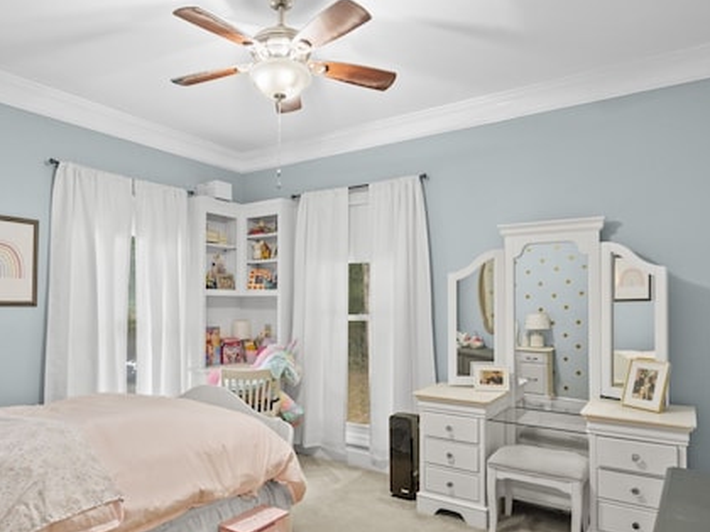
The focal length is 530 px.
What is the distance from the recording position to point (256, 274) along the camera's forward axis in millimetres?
4926

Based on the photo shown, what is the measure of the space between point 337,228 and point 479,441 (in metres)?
2.05

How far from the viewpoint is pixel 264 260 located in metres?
4.92

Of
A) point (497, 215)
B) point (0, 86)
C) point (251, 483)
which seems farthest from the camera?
point (497, 215)

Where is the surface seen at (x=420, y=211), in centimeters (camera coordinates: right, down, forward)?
(48, -41, 412)

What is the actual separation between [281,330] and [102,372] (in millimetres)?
1597

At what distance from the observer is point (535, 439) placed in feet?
11.3

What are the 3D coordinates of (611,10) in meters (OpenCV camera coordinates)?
(1.22, -1.23, 2.71)

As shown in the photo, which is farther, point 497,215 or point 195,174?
point 195,174

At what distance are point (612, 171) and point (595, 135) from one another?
0.25 m

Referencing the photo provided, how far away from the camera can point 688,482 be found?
1582 millimetres

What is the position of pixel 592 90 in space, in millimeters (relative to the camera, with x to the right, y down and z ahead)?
(1474, -1101, 3503)

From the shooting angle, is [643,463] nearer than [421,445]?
Yes

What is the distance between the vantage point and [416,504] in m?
3.54

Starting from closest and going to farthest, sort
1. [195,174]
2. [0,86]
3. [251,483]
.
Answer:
1. [251,483]
2. [0,86]
3. [195,174]

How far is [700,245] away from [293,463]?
2.63 m

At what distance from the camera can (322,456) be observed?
452 cm

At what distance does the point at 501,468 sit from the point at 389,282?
1623 millimetres

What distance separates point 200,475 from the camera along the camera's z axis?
236cm

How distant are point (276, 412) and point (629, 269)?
2717mm

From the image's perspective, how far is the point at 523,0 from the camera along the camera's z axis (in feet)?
8.40

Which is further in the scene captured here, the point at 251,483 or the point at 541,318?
the point at 541,318

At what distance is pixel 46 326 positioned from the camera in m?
3.36
